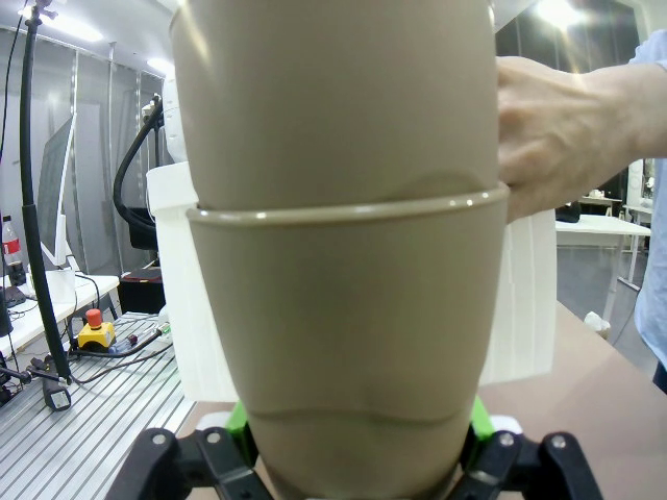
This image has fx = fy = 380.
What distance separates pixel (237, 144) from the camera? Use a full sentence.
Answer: Pixel (237, 144) is at a depth of 60 millimeters.
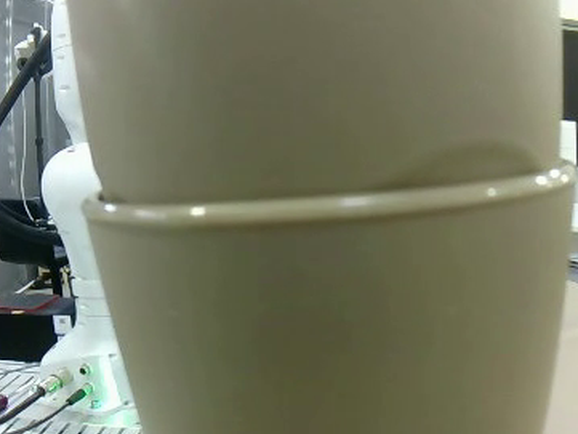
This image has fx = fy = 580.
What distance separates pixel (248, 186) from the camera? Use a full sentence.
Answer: Pixel (248, 186) is at a depth of 62 millimeters.
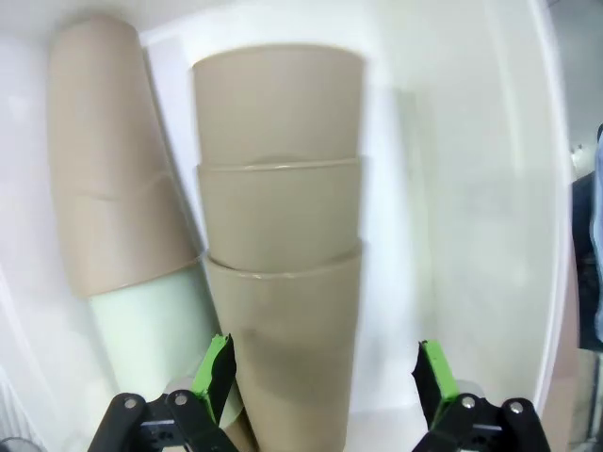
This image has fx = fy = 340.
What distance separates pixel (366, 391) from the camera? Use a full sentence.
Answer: Pixel (366, 391) is at a depth of 312 millimeters.
